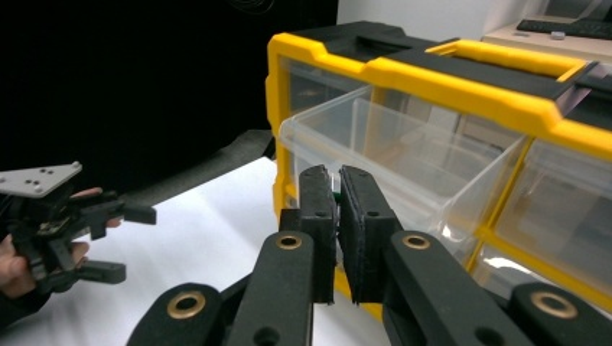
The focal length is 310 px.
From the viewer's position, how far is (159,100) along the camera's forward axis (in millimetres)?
1385

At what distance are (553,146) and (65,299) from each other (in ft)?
1.841

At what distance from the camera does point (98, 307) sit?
0.413 m

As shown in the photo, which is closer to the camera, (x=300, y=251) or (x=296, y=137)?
(x=300, y=251)

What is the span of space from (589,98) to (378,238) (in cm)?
23.3

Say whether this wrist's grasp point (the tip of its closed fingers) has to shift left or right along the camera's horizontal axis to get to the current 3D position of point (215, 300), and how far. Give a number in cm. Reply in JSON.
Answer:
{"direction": "left", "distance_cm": 2.5}

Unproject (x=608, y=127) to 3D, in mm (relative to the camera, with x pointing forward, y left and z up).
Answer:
(180, -174, 26)

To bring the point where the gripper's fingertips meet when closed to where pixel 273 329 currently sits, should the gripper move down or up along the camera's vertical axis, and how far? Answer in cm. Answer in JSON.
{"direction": "down", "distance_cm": 1.7}

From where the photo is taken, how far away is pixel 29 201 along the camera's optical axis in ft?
1.007

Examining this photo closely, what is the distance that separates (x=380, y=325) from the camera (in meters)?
0.394

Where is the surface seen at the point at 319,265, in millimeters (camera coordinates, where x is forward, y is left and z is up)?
(80, -4, -24)

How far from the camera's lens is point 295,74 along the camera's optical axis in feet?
1.116

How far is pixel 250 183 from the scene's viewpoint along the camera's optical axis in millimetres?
638

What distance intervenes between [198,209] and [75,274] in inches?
10.86

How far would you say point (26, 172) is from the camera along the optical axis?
0.315 metres

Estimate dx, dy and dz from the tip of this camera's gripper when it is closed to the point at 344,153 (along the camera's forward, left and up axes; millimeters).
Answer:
(66, -13, 17)

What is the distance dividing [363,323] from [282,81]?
31.3cm

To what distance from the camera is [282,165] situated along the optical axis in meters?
0.422

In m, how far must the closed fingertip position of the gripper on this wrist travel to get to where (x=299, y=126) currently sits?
0.101

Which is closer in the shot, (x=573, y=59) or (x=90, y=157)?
(x=573, y=59)

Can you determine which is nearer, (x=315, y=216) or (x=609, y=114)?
(x=315, y=216)

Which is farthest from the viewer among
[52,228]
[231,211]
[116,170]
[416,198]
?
[116,170]

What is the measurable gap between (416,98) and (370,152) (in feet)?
0.184

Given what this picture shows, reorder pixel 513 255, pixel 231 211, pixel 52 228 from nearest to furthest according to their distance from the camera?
pixel 513 255 < pixel 52 228 < pixel 231 211

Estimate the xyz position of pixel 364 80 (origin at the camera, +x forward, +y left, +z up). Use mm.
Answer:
(261, -49, 77)

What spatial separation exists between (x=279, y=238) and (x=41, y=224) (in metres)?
0.369

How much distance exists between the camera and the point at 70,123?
3.898 ft
